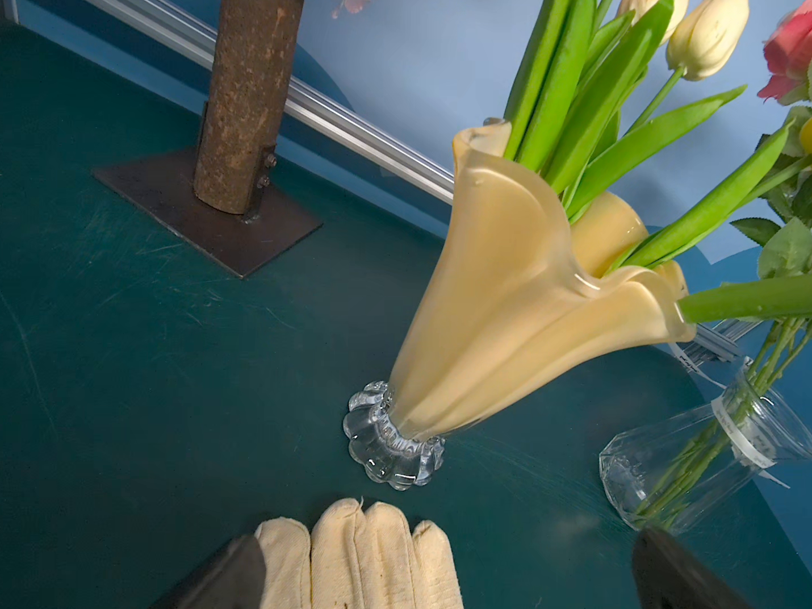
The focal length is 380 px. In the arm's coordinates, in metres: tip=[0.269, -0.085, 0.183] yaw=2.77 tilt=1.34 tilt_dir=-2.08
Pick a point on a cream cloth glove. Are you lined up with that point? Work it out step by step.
Cream cloth glove: at (372, 580)
Spot straight below the gripper: below the picture
Offset right in the picture: about 0.043 m
Offset up in the picture: about 0.032 m
Picture right, in the arm's axes = (cos(yaw), sin(yaw)) = (cos(2.77), sin(2.77)) = (-0.932, 0.363)
Picture up, in the arm's axes = (-sin(yaw), cos(yaw)) = (-0.363, -0.932)
Move = offset right * picture right + offset up * picture up = 0.043 * (-0.932, 0.363) + 0.032 * (-0.363, -0.932) = (-0.052, -0.014) m
Target = tip + move = (0.269, -0.085) + (-0.052, -0.014) = (0.217, -0.099) m
Length of the move = sqrt((-0.052)^2 + (-0.014)^2) = 0.054 m
Lined up (within 0.02 m)? 0.054 >= 0.02, so no
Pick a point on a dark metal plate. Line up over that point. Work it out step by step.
Dark metal plate: at (152, 180)
Spot straight below the gripper: below the picture
Offset right in the picture: about -0.199 m
Offset up in the picture: about 0.280 m
Picture right, in the arm's axes = (cos(yaw), sin(yaw)) = (cos(2.77), sin(2.77)) = (-0.932, 0.363)
Picture up, in the arm's axes = (-sin(yaw), cos(yaw)) = (-0.363, -0.932)
Move = offset right * picture right + offset up * picture up = -0.199 * (-0.932, 0.363) + 0.280 * (-0.363, -0.932) = (0.084, -0.333) m
Target = tip + move = (0.269, -0.085) + (0.084, -0.333) = (0.353, -0.418) m
Length of the move = sqrt(0.084^2 + (-0.333)^2) = 0.343 m
Lined up before moving (within 0.02 m)? 0.343 >= 0.02, so no
